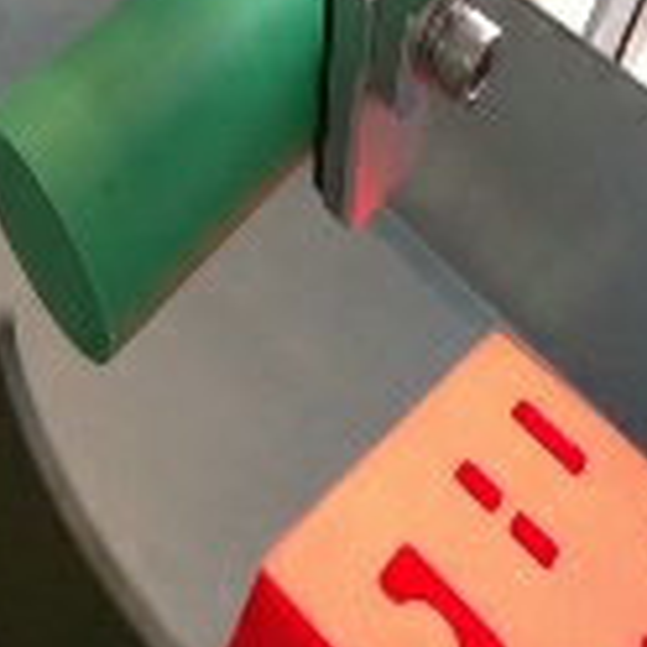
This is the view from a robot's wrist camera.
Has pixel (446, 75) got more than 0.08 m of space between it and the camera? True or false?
true
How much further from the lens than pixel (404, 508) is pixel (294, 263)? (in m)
0.196
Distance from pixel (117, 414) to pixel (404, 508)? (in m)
0.122
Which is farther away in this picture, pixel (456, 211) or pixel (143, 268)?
pixel (456, 211)
